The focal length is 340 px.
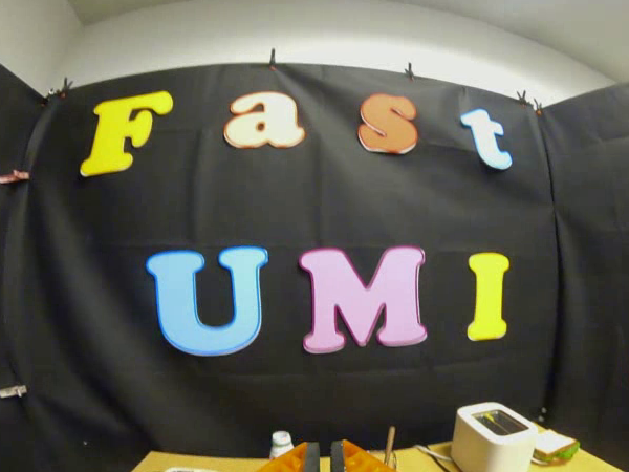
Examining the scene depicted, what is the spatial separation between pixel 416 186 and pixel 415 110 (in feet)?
1.084

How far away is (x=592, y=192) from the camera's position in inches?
35.83

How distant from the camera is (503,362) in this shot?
0.889 meters

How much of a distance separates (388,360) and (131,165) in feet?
3.271

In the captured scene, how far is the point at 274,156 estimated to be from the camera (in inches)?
37.27

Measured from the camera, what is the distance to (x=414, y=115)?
1048 mm

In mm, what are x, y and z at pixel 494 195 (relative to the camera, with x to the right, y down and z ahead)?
(601, -176, 1019)

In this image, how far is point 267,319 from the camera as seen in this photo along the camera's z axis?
0.862 meters

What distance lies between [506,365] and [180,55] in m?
1.672

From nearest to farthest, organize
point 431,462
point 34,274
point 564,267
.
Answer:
point 431,462 < point 34,274 < point 564,267

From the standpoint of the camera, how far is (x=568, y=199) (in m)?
0.995

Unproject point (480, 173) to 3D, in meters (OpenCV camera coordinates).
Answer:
(0.557, -0.260, 1.032)

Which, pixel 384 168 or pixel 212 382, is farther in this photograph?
pixel 384 168

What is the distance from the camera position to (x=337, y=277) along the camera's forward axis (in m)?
0.905

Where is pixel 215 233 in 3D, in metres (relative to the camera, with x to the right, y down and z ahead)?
(-0.266, -0.013, 0.881)

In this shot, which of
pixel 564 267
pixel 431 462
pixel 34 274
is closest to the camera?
pixel 431 462

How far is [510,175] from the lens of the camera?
3.440 feet

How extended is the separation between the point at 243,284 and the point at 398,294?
1.420 feet

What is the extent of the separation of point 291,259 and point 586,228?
40.61 inches

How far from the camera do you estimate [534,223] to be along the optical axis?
1019mm

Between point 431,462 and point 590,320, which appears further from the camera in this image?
point 590,320

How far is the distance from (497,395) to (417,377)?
0.315 m
